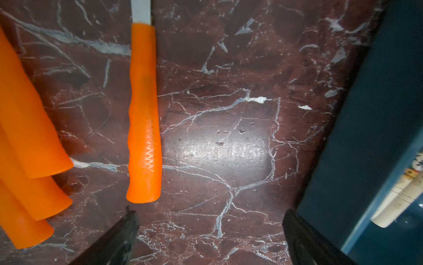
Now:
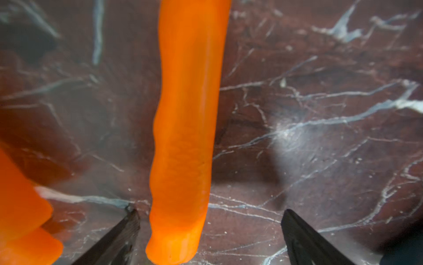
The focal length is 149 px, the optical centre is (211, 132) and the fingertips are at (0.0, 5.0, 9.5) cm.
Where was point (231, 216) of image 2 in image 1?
[182, 176]
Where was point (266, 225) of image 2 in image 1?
[206, 183]
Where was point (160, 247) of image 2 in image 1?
[134, 187]
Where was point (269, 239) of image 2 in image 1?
[213, 197]
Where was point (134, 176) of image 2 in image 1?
[120, 146]
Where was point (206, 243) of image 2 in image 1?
[170, 202]
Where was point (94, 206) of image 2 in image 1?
[95, 170]
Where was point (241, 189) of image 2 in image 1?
[183, 153]
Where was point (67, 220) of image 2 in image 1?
[76, 183]
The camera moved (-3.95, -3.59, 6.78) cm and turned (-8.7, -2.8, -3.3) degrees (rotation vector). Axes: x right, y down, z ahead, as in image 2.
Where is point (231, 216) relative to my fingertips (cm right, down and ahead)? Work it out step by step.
Match in image 1: (182, 176)
Lens distortion: small
Without the rotation = (182, 176) rotated by (8.7, 2.8, 3.3) degrees = (189, 151)
Disparity in y = 151 - 216 = -65 px
Pixels from centre = 151 - 132 = 19 px
Depth = (focal length · move down - pixels from centre · move ahead) / disparity = (149 · (-3.59) - 19 · 6.78) / (-65) = (-534.91 - 128.82) / (-65) = -663.73 / (-65) = 10.2 cm
Right of the camera ≈ 1.4 cm
Down from the camera ≈ 5.4 cm
From the fingertips = (right, down, depth) - fingertips = (1.4, 5.4, 10.2) - (0.0, 5.0, 9.5) = (1.4, 0.4, 0.7) cm
Between the fingers? yes
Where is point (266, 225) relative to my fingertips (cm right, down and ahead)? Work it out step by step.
Match in image 1: (206, 183)
Lens distortion: small
Without the rotation = (206, 183) rotated by (8.7, 2.8, 3.3) degrees = (211, 159)
Disparity in y = 159 - 225 = -66 px
Pixels from centre = 159 - 132 = 27 px
Depth = (focal length · move down - pixels from centre · move ahead) / disparity = (149 · (-3.59) - 27 · 6.78) / (-66) = (-534.91 - 183.06) / (-66) = -717.97 / (-66) = 10.9 cm
Right of the camera ≈ 4.0 cm
Down from the camera ≈ 6.4 cm
From the fingertips = (right, down, depth) - fingertips = (4.0, 6.4, 10.9) - (0.0, 5.0, 9.5) = (4.0, 1.4, 1.4) cm
Between the fingers? no
